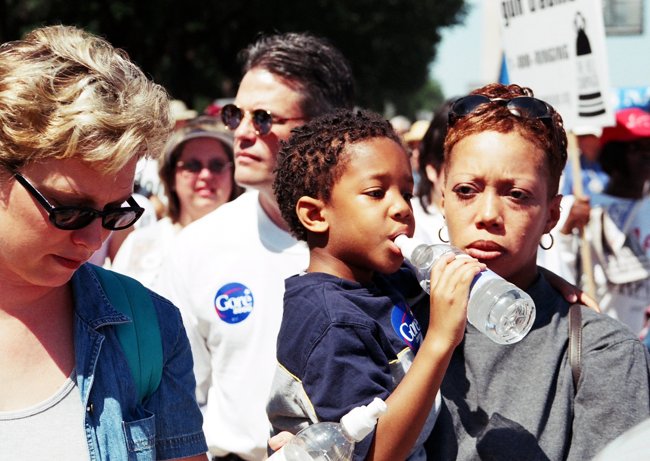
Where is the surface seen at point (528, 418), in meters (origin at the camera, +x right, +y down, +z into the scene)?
(0.61, 0.56, 2.07)

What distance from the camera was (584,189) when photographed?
7441 millimetres

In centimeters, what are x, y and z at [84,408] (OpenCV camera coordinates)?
(-64, 47, 185)

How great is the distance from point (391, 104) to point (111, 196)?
161 feet

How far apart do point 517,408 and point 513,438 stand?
0.09m

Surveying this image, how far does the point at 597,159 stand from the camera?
265 inches

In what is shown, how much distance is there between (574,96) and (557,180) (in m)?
2.27

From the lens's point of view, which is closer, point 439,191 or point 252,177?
point 252,177

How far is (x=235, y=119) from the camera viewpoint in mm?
3486

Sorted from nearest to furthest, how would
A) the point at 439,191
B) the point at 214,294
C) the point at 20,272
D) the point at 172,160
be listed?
the point at 20,272, the point at 214,294, the point at 439,191, the point at 172,160

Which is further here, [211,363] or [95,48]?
[211,363]

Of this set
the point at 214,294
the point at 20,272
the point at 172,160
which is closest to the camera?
the point at 20,272

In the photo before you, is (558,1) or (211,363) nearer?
(211,363)

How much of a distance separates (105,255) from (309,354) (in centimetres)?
354

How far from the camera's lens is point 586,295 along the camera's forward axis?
2.47m

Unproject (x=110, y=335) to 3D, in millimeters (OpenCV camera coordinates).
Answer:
(-611, 299, 1973)

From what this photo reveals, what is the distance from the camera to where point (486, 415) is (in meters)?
2.13

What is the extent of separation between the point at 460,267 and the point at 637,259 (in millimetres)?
3761

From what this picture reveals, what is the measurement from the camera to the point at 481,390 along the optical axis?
2178mm

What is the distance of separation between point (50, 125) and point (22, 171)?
0.45 ft

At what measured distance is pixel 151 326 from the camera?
203 centimetres

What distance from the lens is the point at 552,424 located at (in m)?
2.08

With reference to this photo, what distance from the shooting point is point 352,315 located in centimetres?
203
